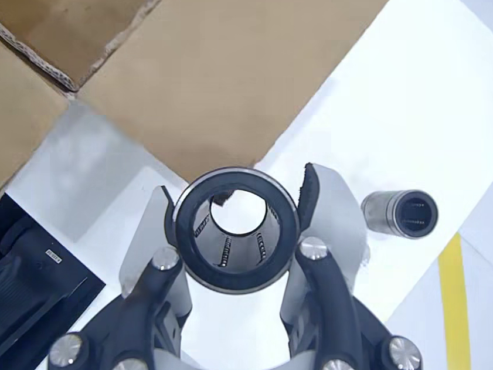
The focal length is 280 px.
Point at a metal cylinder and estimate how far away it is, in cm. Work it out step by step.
Pixel: (185, 238)
Opposite edges: (237, 167), (237, 294)
Span in the image = 294 − 167 = 127 px
Real span ≈ 4.7 cm
Depth = focal length × real span ÷ span in the image = 280 × 4.7 ÷ 127 = 10.4 cm
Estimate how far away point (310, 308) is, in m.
0.08
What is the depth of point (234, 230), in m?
0.34
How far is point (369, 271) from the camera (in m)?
0.34
